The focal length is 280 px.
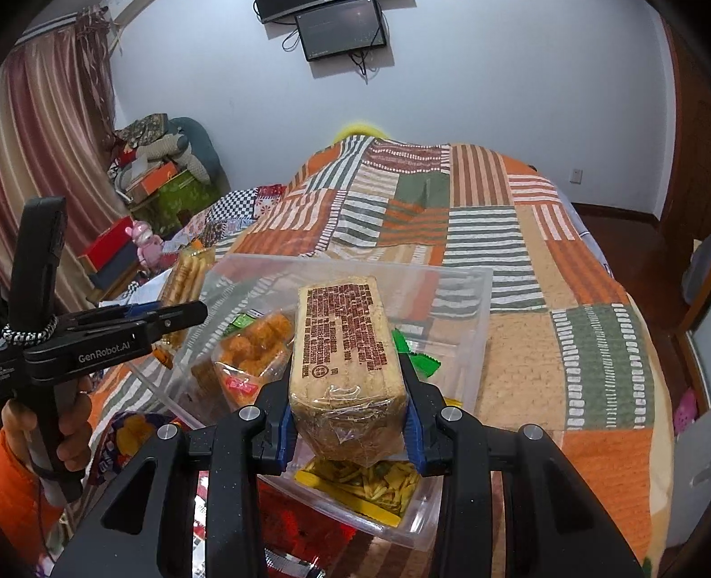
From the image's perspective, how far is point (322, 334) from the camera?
0.320 ft

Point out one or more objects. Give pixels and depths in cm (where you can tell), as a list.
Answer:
- patchwork bedspread (594, 338)
- tan wrapped block (344, 350): 9.2 cm
- clear plastic bin (463, 284)

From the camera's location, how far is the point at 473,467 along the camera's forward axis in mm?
52

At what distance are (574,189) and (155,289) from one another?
2.05 m

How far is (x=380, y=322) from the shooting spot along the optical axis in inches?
4.04

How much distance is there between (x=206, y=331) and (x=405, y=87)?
136.7 centimetres

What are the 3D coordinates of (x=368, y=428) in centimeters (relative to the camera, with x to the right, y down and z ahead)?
(0.4, 4.5, 8.3)

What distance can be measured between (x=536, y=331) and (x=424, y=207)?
34.9 centimetres

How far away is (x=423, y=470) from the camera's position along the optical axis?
61 mm

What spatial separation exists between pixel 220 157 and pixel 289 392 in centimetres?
183.9

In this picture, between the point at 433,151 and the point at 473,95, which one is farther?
the point at 473,95

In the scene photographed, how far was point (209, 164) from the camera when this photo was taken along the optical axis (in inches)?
53.86

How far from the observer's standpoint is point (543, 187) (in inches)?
16.60

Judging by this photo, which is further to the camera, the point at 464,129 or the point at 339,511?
the point at 464,129

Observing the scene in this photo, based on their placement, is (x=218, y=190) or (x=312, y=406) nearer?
(x=312, y=406)

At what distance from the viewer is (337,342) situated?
0.10 m

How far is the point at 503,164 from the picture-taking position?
0.49m

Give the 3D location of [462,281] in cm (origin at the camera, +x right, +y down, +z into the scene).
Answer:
(6.9, -0.5, 17.2)
